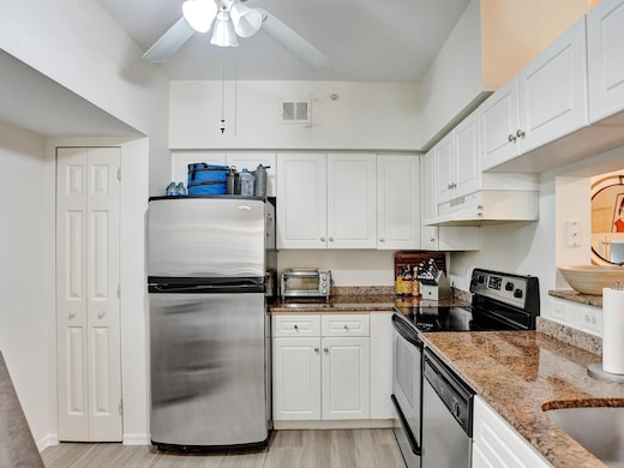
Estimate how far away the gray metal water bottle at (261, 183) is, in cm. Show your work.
Endpoints: (261, 164), (261, 197)
Real size ≈ 26.5 cm
Size in the image = 197 - 164 = 33 px
Focal length ≈ 350 px
Distance = focal length × real size / size in the image = 350 × 26.5 / 33 = 281.1 cm
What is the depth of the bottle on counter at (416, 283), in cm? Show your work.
Endpoints: (417, 266), (415, 297)
Real size ≈ 28.6 cm
Size in the image = √((417 - 415)² + (297 - 266)²) = 31 px
Distance = focal length × real size / size in the image = 350 × 28.6 / 31 = 322.9 cm
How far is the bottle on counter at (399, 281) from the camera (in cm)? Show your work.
Endpoints: (400, 266), (398, 296)
Real size ≈ 27.8 cm
Size in the image = √((400 - 398)² + (296 - 266)²) = 30 px
Distance = focal length × real size / size in the image = 350 × 27.8 / 30 = 324.3 cm
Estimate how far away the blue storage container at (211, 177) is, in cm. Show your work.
Endpoints: (187, 179), (227, 179)
Real size ≈ 29.9 cm
Size in the image = 227 - 187 = 40 px
Distance = focal length × real size / size in the image = 350 × 29.9 / 40 = 261.6 cm
